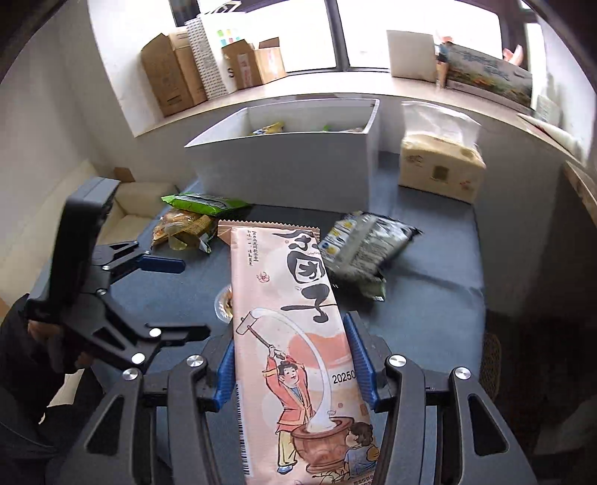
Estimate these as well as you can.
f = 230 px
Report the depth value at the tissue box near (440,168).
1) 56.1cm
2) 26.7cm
2
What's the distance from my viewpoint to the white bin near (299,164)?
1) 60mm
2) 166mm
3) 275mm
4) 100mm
3
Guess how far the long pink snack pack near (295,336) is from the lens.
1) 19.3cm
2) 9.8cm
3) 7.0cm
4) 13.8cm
2
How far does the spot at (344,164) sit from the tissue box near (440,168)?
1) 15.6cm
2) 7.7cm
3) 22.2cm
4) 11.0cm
1
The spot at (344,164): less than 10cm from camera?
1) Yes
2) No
2
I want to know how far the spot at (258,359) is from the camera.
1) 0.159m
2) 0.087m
2
